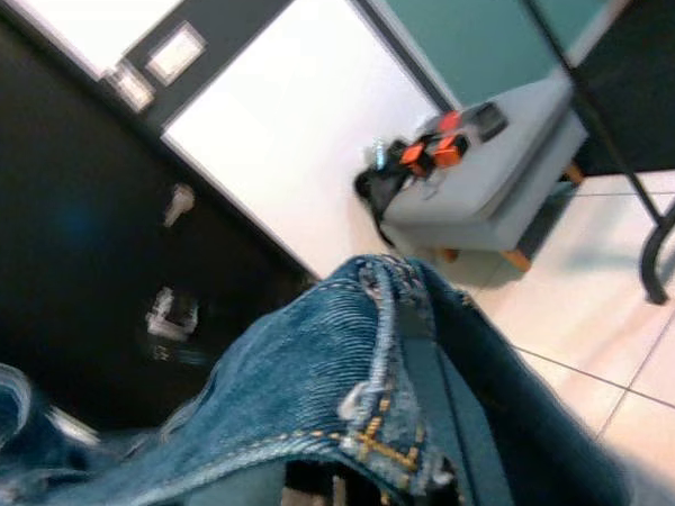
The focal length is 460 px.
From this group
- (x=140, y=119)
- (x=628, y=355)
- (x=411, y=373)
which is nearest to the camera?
(x=411, y=373)

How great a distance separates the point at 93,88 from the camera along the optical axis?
1259 millimetres

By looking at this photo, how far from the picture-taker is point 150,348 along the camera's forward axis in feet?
3.68

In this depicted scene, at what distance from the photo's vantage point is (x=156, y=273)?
1.41 m

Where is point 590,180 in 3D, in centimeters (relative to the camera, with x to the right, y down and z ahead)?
(74.2, -21.4, 133.7)

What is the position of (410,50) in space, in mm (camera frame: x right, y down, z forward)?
(247, -694, 1547)

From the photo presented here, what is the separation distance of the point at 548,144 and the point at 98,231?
129.3 cm

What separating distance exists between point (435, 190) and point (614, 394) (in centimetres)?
63.5

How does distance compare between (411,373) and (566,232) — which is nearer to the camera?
(411,373)

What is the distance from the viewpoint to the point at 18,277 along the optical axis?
4.243 feet

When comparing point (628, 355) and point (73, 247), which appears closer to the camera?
point (628, 355)

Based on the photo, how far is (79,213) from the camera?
4.350ft

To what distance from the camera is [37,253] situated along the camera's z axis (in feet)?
4.27

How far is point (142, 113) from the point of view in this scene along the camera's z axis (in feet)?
4.25

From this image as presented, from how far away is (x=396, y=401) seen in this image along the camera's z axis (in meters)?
0.09

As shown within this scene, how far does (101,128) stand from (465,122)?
1069mm

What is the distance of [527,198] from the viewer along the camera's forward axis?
1184 mm

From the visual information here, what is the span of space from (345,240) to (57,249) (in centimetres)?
87.1

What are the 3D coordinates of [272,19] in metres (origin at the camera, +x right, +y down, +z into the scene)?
(-0.200, -0.721, 1.395)

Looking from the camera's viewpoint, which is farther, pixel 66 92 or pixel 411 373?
pixel 66 92

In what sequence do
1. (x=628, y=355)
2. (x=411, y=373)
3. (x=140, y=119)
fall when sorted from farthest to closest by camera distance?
(x=140, y=119), (x=628, y=355), (x=411, y=373)

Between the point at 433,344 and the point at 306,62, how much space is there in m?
1.47

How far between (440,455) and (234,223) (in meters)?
1.43
